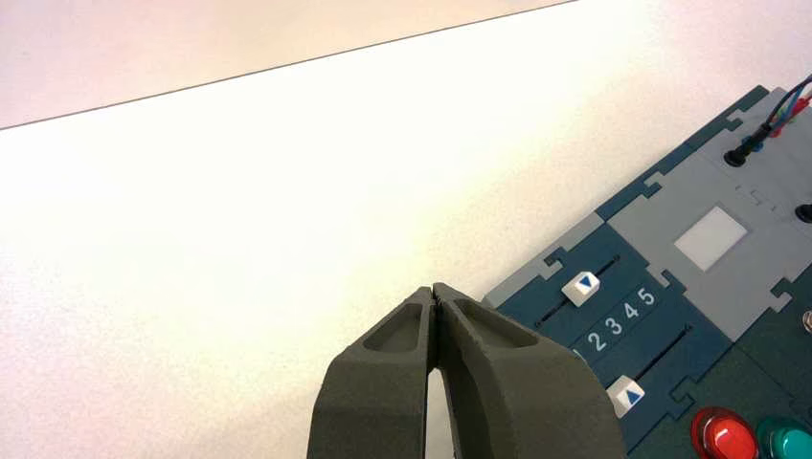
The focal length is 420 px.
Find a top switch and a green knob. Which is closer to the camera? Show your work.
Top switch: pixel (579, 289), depth ~ 23.9 cm
Green knob: pixel (785, 437), depth ~ 21.1 cm
Compare the depths: 21.1 < 23.9
Closer to the camera: green knob
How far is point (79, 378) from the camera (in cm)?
31.1
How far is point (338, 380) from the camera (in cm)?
7.5
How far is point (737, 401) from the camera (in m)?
0.226
